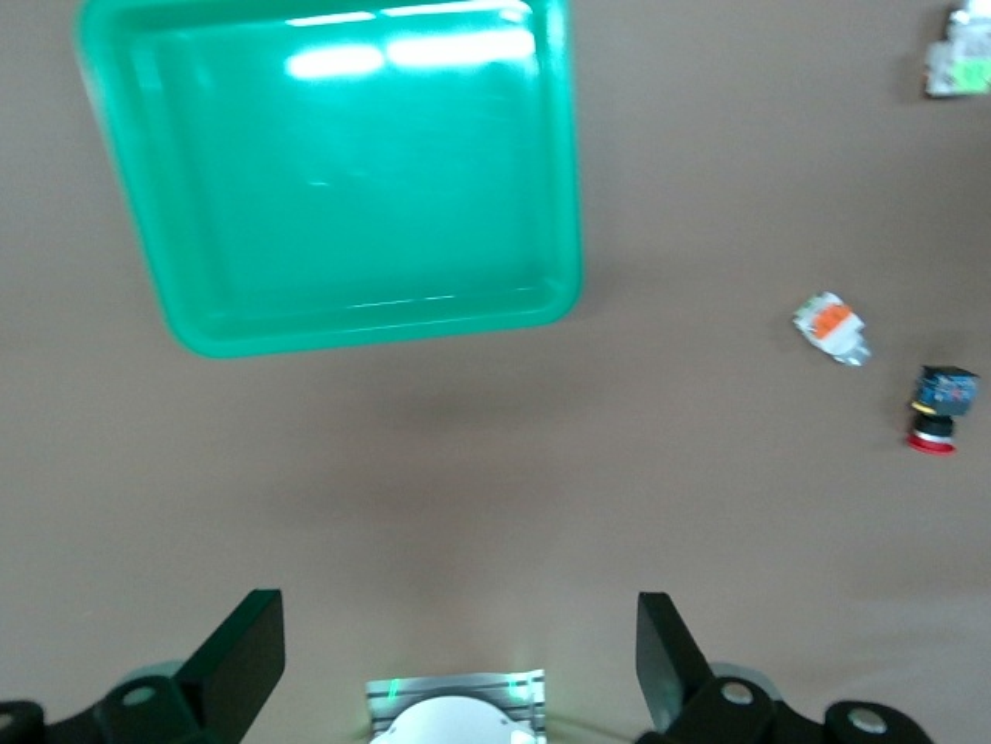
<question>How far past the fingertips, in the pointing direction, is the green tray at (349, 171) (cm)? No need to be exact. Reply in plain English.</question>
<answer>Along the tool axis, the green tray at (349, 171) sits beyond the tool tip by 32 cm.</answer>
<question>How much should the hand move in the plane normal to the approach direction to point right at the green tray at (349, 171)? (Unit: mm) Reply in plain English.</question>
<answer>To line the gripper up with the green tray at (349, 171) in its own frame, it should move 108 mm to the left and 197 mm up.</answer>
